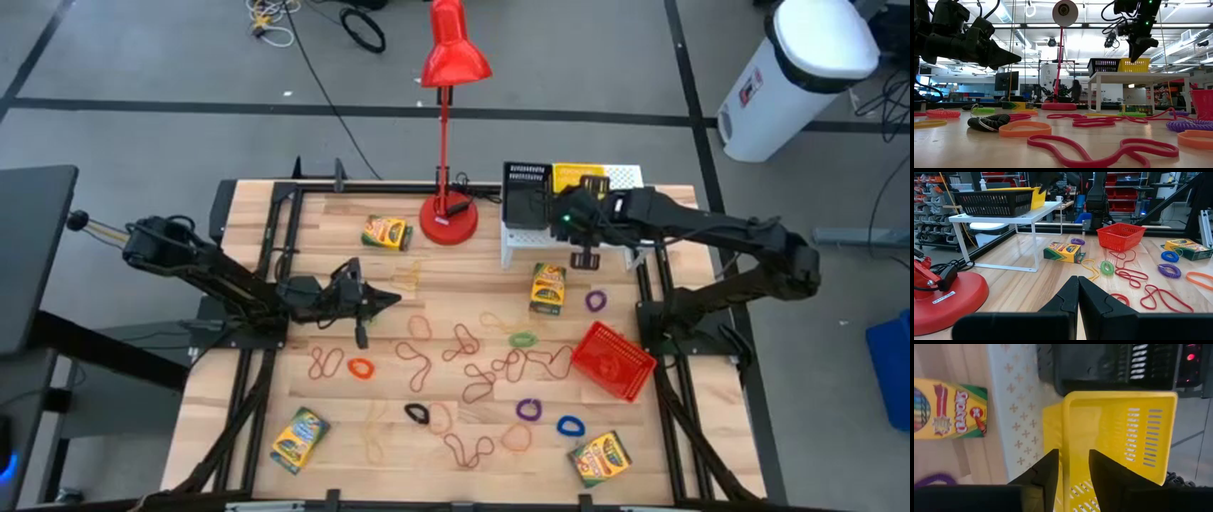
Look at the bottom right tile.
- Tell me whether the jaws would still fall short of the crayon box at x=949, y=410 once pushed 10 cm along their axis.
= no
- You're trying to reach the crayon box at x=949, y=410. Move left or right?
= left
